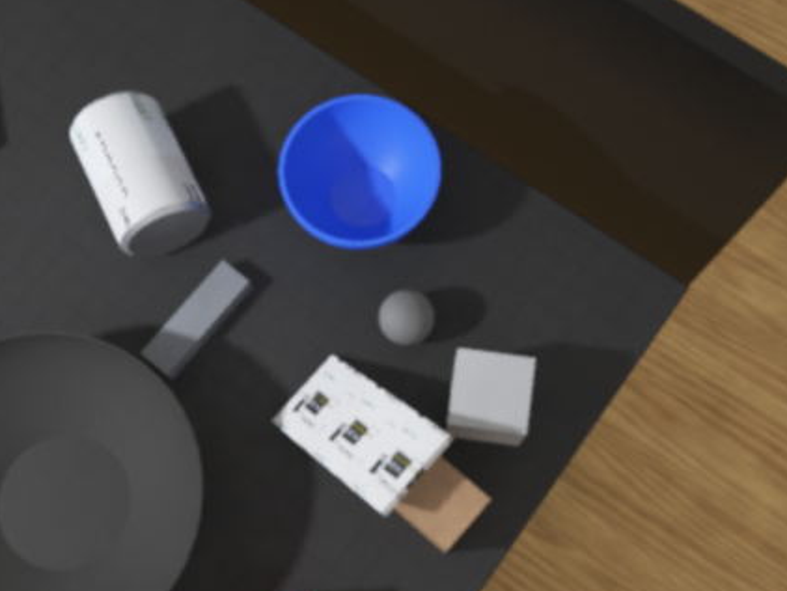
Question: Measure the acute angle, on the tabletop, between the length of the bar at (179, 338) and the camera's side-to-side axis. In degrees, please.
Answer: 51

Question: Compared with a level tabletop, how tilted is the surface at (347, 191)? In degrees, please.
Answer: 0

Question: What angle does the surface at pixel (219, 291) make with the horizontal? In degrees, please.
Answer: 0

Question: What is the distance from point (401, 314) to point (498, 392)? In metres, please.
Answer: 0.096

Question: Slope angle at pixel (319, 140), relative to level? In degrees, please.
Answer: 59

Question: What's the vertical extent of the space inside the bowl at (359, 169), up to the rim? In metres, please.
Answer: 0.053

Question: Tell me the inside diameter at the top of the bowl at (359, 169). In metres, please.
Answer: 0.117

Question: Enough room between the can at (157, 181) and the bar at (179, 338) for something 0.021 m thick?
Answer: yes

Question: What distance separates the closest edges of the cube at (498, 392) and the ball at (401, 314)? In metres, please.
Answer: 0.029

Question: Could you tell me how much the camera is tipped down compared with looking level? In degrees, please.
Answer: 73

